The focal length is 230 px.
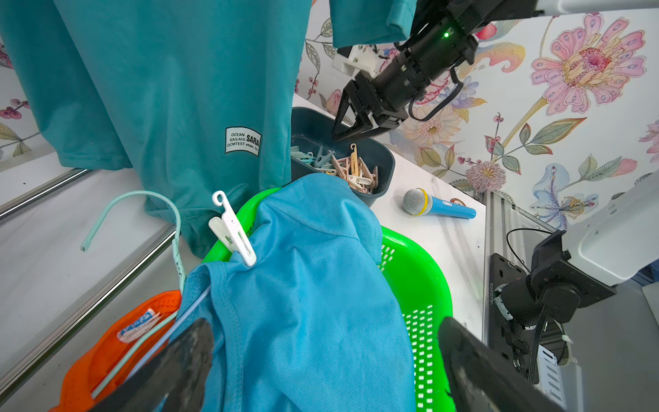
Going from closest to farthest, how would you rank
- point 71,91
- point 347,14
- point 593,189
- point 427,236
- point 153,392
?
point 153,392
point 347,14
point 71,91
point 427,236
point 593,189

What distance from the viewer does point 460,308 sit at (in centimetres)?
37.9

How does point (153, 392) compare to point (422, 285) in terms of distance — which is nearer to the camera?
point (153, 392)

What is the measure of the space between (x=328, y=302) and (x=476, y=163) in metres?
0.562

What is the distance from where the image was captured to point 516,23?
43.3cm

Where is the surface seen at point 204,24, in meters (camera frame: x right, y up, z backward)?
(-0.111, 0.150, -0.210)

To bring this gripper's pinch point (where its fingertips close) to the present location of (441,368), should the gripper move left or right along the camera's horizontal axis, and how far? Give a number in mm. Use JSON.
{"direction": "right", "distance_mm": 112}

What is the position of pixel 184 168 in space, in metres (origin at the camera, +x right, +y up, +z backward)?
(-0.177, 0.038, -0.288)

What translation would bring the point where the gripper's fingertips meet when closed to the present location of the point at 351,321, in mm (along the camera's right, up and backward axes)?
(25, -64, -138)

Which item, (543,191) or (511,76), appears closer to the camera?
(511,76)

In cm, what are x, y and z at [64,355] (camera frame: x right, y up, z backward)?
(-25.8, -14.3, -22.7)

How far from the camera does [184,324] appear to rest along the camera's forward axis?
0.182m

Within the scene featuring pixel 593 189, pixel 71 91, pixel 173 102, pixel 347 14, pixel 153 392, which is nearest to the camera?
pixel 153 392

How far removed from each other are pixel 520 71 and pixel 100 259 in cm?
76.1

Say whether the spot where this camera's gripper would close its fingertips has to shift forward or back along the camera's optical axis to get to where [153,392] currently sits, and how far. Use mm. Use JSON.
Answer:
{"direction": "back", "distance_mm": 30}

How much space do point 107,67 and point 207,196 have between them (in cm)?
15.8

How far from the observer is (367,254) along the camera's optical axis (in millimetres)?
255

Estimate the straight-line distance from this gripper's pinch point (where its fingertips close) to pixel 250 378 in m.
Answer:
0.138

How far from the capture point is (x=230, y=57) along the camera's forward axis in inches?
9.03

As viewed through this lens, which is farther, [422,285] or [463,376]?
[422,285]

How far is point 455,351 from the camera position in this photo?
84 mm

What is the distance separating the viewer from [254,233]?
0.822 ft

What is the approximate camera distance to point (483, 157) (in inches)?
22.98

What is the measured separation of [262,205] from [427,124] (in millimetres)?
515

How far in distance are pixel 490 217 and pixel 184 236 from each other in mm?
630

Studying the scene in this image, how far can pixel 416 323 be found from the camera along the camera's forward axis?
0.279 m

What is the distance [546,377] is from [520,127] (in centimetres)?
44.7
